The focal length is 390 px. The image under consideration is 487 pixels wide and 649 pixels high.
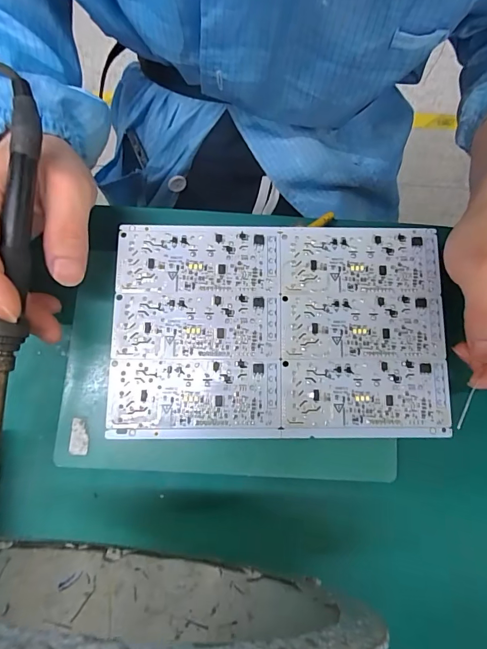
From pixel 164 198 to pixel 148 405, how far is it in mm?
281

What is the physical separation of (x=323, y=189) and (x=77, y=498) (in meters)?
0.354

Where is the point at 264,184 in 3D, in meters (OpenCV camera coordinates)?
(0.024, -0.149, 0.417)

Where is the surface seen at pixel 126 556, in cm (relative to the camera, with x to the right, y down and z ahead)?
(-6.1, 12.4, 20.8)

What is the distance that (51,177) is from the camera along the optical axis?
23.5cm

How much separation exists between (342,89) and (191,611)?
361 millimetres

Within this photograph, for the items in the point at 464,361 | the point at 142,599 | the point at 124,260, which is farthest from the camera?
the point at 124,260

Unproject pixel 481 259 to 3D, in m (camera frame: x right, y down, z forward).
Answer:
(0.132, -0.036, 0.204)

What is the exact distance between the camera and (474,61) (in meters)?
0.306

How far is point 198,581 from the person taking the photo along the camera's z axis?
0.200 metres

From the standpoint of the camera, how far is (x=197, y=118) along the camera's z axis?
1.328 ft

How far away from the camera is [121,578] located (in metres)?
0.200

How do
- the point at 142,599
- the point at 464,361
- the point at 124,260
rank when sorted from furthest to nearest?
the point at 124,260 → the point at 464,361 → the point at 142,599

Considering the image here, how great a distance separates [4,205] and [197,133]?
24.5 cm

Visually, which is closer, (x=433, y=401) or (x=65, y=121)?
(x=433, y=401)

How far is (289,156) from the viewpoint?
1.282ft

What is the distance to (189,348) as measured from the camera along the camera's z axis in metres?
0.246

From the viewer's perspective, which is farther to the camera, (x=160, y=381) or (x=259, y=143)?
(x=259, y=143)

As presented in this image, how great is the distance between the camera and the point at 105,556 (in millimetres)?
205

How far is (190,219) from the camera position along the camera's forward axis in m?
0.300

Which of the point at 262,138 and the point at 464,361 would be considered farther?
the point at 262,138

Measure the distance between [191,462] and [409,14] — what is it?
0.319 metres

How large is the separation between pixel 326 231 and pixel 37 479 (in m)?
0.247
